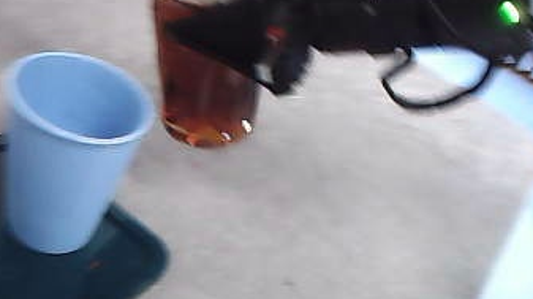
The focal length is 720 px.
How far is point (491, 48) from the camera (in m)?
0.360
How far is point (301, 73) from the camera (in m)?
0.415
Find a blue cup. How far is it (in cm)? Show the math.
Position in the image: (81, 113)
Edges: (79, 54), (79, 247)
Size in pixels = 247 - 54 = 193 px
Physical size ≈ 12.8 cm
Depth = focal length × physical size / size in pixels = 720 × 12.8 / 193 = 47.8 cm
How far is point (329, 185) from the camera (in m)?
0.680
